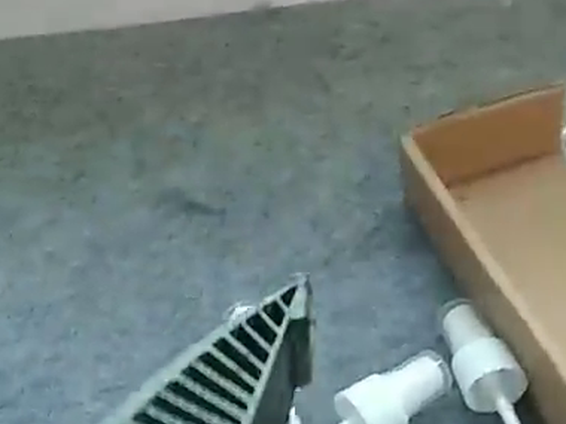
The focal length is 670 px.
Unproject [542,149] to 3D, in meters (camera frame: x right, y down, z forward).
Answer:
(0.129, -0.031, 0.326)

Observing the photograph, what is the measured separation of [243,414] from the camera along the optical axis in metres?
0.100

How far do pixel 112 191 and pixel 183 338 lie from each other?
0.107 meters

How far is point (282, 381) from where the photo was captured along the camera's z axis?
0.116 m

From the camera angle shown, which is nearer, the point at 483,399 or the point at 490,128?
the point at 483,399

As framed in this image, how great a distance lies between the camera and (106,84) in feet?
1.408

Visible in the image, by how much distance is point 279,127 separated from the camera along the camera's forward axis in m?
0.377

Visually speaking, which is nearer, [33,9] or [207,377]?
[207,377]

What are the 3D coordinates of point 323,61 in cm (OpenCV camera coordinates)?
(2.5, -9.3, 41.5)

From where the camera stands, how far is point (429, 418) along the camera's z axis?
0.248m

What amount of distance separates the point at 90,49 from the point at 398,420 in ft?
1.101

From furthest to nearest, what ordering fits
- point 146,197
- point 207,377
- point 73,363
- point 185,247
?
point 146,197 > point 185,247 > point 73,363 > point 207,377

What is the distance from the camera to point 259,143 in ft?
1.212

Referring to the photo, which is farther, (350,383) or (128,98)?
(128,98)

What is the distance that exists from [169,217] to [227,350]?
23.1 centimetres

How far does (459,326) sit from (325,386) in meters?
0.057

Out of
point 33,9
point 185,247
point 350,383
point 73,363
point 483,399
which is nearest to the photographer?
point 483,399

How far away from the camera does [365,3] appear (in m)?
0.456

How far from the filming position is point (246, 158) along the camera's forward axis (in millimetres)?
362

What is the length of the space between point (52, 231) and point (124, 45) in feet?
0.545

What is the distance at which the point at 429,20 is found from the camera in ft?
1.417

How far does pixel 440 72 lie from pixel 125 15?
227 millimetres

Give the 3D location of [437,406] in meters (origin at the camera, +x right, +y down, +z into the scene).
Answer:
(0.058, 0.073, 0.250)
